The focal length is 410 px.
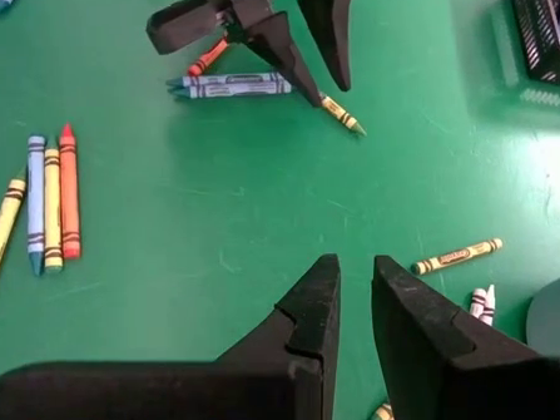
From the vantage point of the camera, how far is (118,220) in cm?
27.2

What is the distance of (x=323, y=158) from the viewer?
0.311m

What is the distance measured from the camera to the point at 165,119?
0.303m

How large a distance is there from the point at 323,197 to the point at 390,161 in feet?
0.219

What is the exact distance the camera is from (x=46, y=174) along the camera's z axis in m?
0.269

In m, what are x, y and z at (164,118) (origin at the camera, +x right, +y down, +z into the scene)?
(-0.081, -0.066, 0.303)

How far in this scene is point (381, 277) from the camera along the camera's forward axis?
0.091 m

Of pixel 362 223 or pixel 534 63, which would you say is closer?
pixel 362 223

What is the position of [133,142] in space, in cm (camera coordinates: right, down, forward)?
(-10.0, -4.7, 29.3)

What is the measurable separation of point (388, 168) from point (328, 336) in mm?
265

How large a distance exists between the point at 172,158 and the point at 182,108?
0.138 ft

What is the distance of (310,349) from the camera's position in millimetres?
61

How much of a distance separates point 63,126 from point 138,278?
11.8 centimetres

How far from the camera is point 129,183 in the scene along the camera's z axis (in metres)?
0.282

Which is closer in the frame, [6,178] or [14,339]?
[14,339]

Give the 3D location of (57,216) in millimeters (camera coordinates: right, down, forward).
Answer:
(-133, 4, 260)

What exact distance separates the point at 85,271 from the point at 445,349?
0.796 feet

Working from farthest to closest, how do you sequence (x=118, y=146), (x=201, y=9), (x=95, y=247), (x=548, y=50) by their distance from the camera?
(x=548, y=50), (x=118, y=146), (x=95, y=247), (x=201, y=9)

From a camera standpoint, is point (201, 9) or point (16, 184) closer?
point (201, 9)

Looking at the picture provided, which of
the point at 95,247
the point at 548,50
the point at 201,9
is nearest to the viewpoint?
the point at 201,9

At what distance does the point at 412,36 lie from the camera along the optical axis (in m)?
0.376

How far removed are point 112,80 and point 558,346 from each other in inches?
13.95

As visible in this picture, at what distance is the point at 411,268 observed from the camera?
28.9 cm
